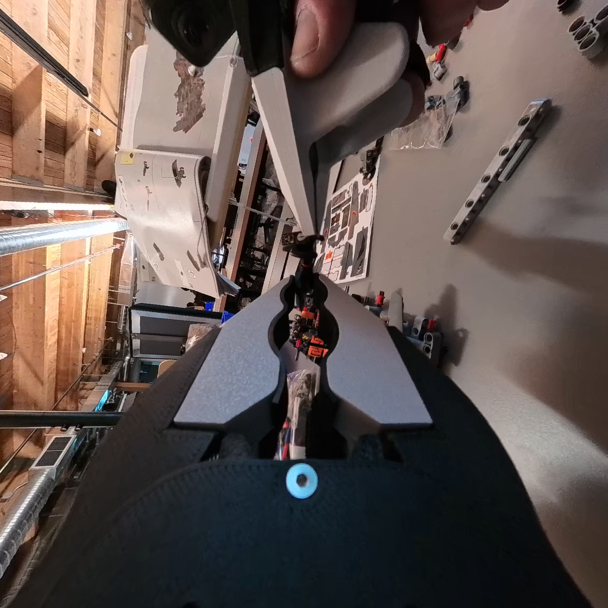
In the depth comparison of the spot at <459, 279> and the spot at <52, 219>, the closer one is the spot at <459, 279>.
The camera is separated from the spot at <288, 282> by twelve centimetres.
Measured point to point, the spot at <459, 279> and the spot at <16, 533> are five hundred ninety-nine centimetres apart.
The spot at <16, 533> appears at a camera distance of three hundred forty-three centimetres.
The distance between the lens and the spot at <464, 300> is seventeen centimetres.
